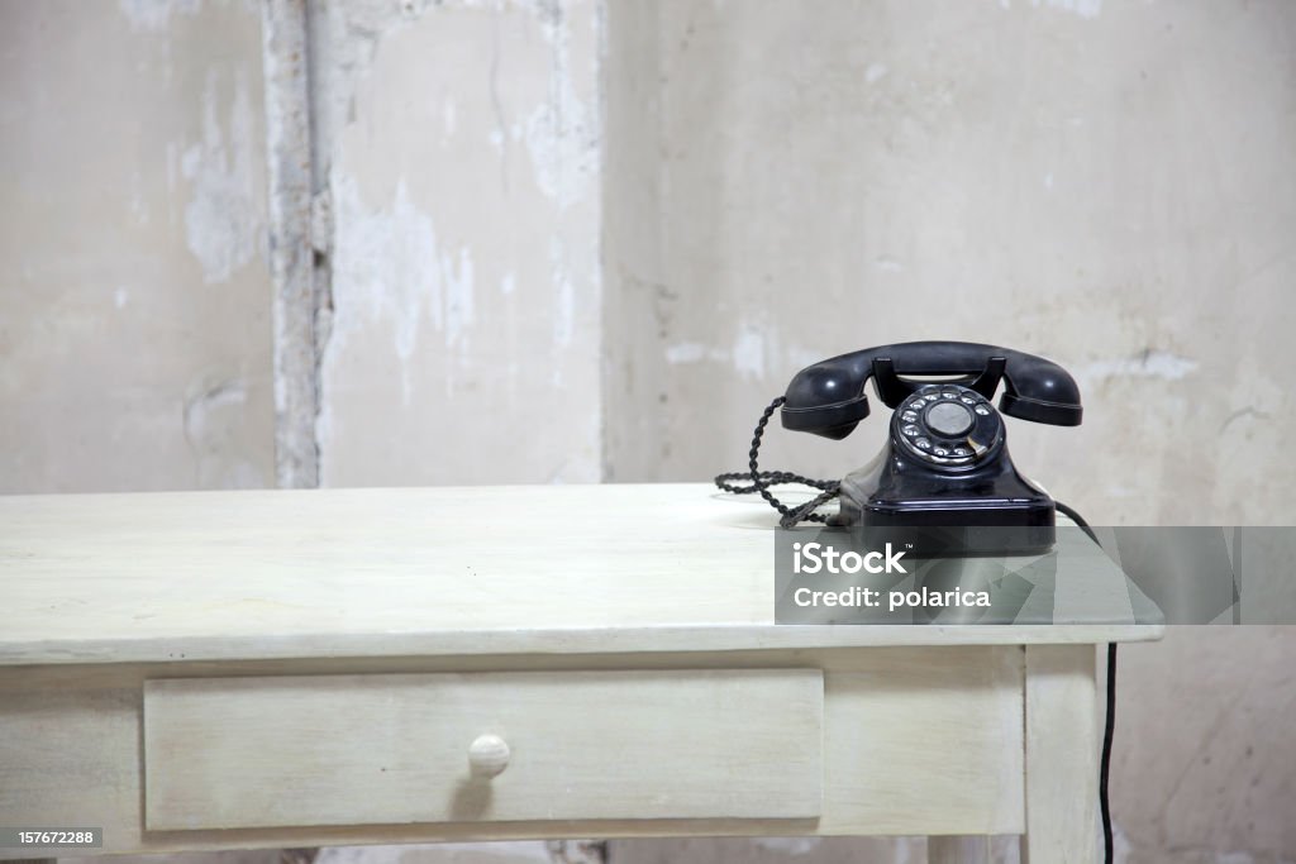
(1) Longest visible extent of the black rotary telephone? Give it in millimetres.
Solution: 258 millimeters end to end.
(2) Can you tell how far the black rotary telephone is from the camera? Give it in millimetres.
Solution: I'd say 1214 millimeters.
(3) How far does the table drawer extend at its longest? Give it in millimetres.
Solution: 472 millimeters end to end.
(4) Checking: how far is the table drawer from my camera right now? Give it in millimetres.
Solution: Depth: 1072 millimeters.
